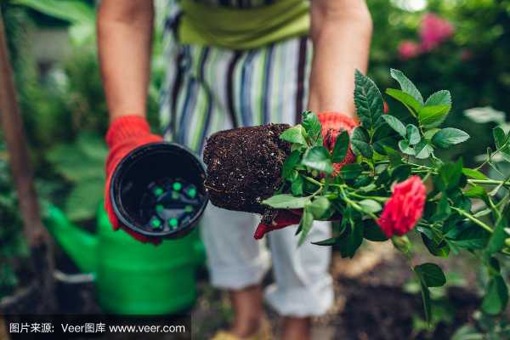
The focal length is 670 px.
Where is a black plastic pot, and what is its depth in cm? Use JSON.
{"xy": [159, 190], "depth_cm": 100.5}
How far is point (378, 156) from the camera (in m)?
0.828
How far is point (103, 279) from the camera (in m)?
1.346
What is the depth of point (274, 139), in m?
0.855
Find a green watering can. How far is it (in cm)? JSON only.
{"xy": [131, 265], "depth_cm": 131.9}
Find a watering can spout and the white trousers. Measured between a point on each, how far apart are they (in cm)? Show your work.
Watering can spout: at (72, 239), depth ~ 136.6 cm
White trousers: at (256, 262), depth ~ 133.8 cm
Difference in the image plane ~ 37.5 cm
Depth difference = 136.6 - 133.8 = 2.8 cm
Distance = sqrt(difference in the image plane**2 + depth difference**2) = sqrt(37.5**2 + 2.8**2) = 37.6 cm
